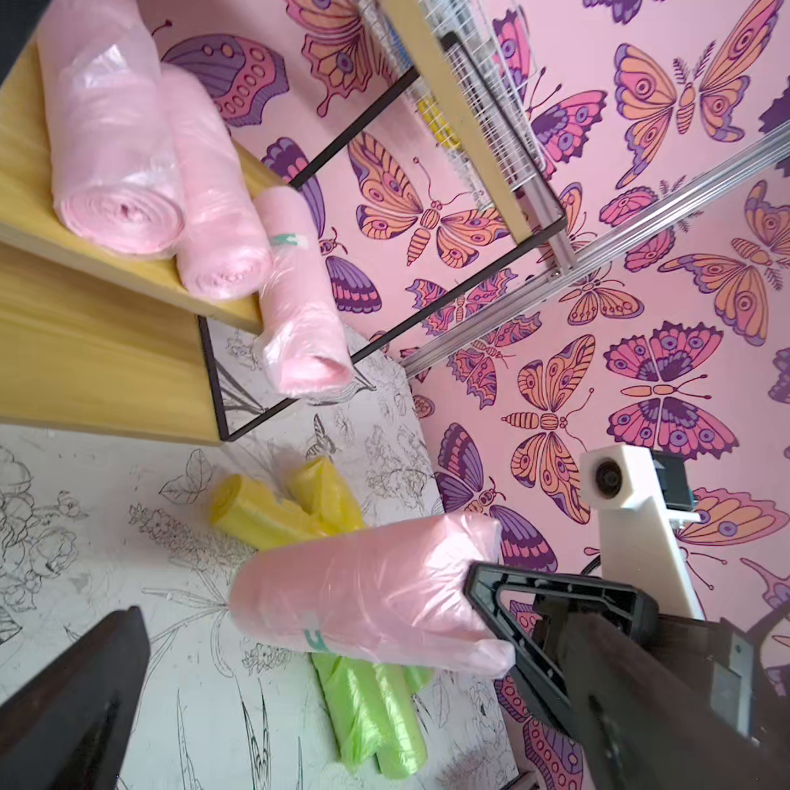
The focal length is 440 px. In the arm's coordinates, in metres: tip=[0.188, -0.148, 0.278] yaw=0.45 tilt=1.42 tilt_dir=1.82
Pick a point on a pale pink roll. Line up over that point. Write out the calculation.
Pale pink roll: pixel (362, 594)
Spot straight below the gripper: left of the picture
Error right in the picture ~ 0.088 m
Error up in the picture ~ 0.061 m
Picture right, in the arm's axes = (cos(yaw), sin(yaw)) = (cos(0.45), sin(0.45)) = (0.900, 0.435)
Picture up, in the arm's axes = (-sin(yaw), cos(yaw)) = (-0.435, 0.900)
Move = error right * picture right + error up * picture up = 0.088 * (0.900, 0.435) + 0.061 * (-0.435, 0.900) = (0.053, 0.093) m
Goal = tip + move = (0.188, -0.148) + (0.053, 0.093) = (0.241, -0.055) m
Length of the move = sqrt(0.053**2 + 0.093**2) = 0.107 m
Lined up already (within 0.02 m)? 0.107 >= 0.02, so no
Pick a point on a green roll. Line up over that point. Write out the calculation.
Green roll: pixel (349, 679)
Spot straight below the gripper: left of the picture
Error right in the picture ~ 0.282 m
Error up in the picture ~ 0.106 m
Picture right, in the arm's axes = (cos(yaw), sin(yaw)) = (cos(0.45), sin(0.45)) = (0.900, 0.435)
Picture up, in the arm's axes = (-sin(yaw), cos(yaw)) = (-0.435, 0.900)
Move = error right * picture right + error up * picture up = 0.282 * (0.900, 0.435) + 0.106 * (-0.435, 0.900) = (0.208, 0.218) m
Goal = tip + move = (0.188, -0.148) + (0.208, 0.218) = (0.396, 0.070) m
Length of the move = sqrt(0.208**2 + 0.218**2) = 0.301 m
Lined up already (within 0.02 m)? 0.301 >= 0.02, so no
